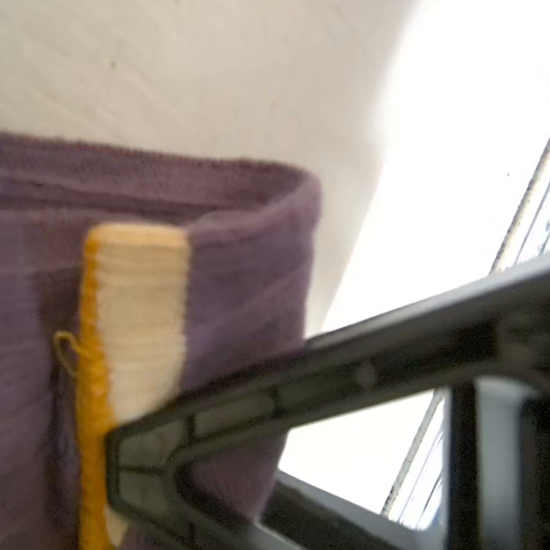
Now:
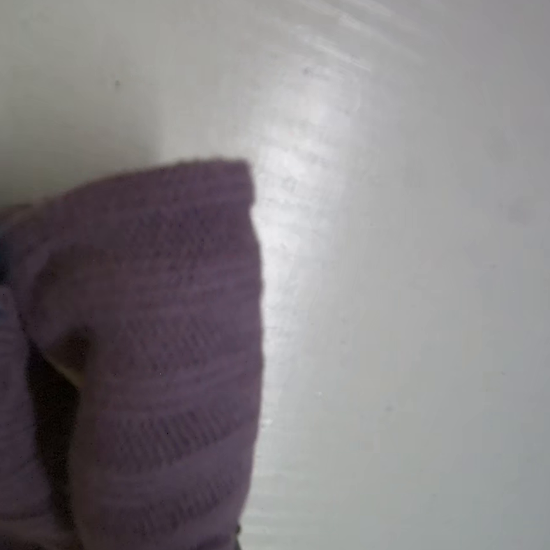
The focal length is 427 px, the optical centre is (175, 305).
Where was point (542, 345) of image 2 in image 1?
hidden
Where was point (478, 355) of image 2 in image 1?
hidden
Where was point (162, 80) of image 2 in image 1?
[157, 74]
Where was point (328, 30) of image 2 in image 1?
[295, 74]
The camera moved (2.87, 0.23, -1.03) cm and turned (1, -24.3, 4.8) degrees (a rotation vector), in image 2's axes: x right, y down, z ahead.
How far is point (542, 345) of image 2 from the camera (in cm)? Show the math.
Match in image 1: hidden, so can't triangulate
Depth by eye ≈ 12.3 cm
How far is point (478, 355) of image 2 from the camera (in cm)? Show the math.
Match in image 1: hidden, so can't triangulate
Depth by eye ≈ 11.9 cm
